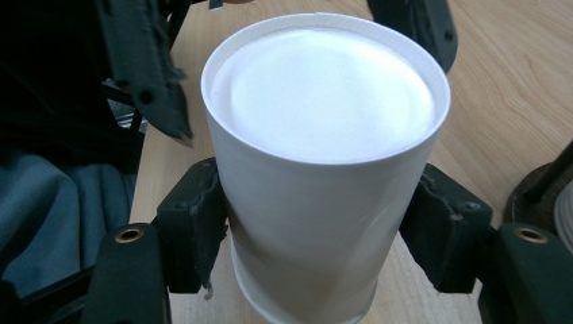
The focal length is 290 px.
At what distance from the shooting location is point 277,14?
1.223ft

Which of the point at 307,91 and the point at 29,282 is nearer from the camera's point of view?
the point at 307,91

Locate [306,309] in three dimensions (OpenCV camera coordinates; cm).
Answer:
(0.6, 4.6, 9.0)

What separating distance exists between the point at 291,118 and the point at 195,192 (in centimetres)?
3.1

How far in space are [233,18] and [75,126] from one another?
23.3cm

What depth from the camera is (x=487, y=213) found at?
0.06 metres

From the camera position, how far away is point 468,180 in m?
0.20

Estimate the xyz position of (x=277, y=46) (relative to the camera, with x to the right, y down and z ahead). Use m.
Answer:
(-0.002, -0.028, 0.071)

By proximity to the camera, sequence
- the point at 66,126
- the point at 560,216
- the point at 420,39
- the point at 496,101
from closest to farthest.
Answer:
1. the point at 420,39
2. the point at 560,216
3. the point at 496,101
4. the point at 66,126

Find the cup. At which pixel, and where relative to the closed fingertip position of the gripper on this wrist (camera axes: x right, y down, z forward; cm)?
[318,135], offset (-0.2, -1.2, -5.4)

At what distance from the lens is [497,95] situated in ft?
0.77

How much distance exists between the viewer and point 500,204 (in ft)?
0.59

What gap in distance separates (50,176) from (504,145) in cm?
32.9

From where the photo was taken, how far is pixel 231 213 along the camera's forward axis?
0.08 metres

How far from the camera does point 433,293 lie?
0.16m

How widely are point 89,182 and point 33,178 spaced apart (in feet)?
0.14

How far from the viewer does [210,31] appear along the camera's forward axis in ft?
1.24

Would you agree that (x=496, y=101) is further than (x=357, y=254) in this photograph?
Yes
